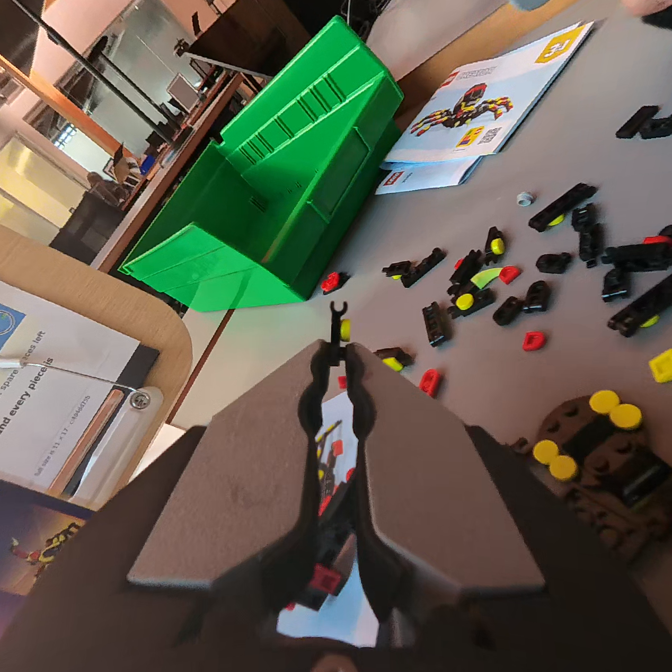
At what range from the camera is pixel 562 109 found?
260mm

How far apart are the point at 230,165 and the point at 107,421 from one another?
0.430 meters

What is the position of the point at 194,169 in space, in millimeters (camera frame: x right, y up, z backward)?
(-178, 203, -572)

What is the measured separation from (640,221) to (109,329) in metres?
0.300

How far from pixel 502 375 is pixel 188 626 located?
15.3cm

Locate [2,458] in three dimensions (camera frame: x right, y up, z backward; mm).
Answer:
(-194, -74, -243)

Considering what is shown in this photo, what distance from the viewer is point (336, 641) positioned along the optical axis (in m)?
0.148

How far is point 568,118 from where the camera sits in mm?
251

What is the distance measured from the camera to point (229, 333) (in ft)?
1.434

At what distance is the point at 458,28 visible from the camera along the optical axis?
1.280ft

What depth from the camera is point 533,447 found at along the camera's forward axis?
5.69 inches

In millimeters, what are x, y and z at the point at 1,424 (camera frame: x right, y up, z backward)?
(-198, -55, -251)

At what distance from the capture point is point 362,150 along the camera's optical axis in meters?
0.362

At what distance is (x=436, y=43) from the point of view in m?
0.410

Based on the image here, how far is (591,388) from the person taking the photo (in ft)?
0.481

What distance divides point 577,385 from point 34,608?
6.36 inches
